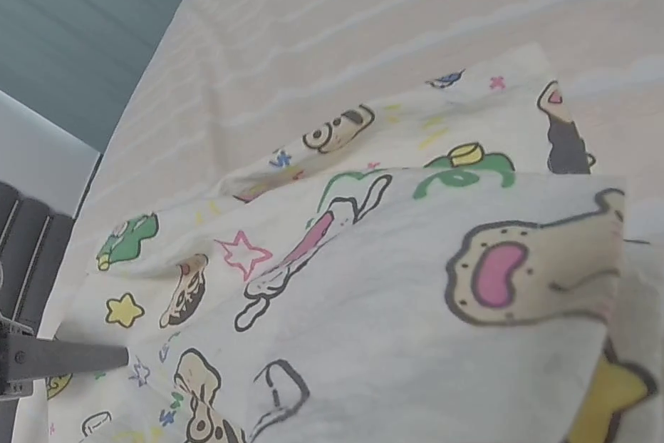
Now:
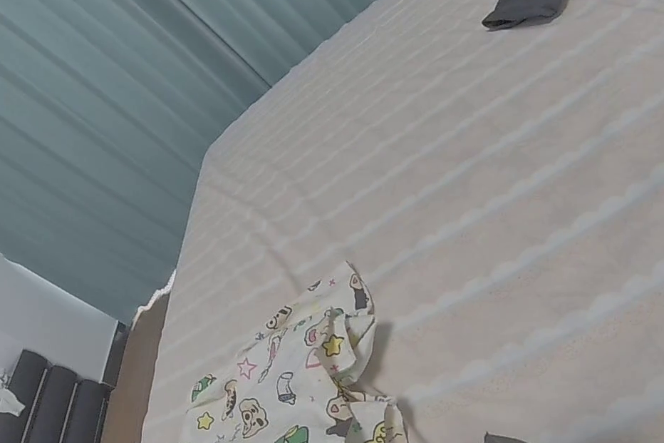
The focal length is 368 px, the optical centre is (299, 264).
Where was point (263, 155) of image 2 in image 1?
out of view
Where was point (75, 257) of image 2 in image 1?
[55, 82]
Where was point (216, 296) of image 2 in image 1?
[143, 145]
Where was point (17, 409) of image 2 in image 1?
out of view
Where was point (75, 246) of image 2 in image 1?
[55, 70]
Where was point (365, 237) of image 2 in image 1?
[336, 89]
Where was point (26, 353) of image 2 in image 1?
out of view
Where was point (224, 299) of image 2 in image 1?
[148, 150]
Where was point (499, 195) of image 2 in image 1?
[604, 67]
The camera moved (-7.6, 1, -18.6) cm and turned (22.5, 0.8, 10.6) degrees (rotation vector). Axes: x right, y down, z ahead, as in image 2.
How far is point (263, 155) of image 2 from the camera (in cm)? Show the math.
Match in image 1: out of view, so can't triangulate
Estimated depth ~ 90.9 cm
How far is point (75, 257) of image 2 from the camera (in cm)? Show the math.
Match in image 1: (55, 82)
Lens distortion: too large to triangulate
Estimated depth ~ 192.5 cm
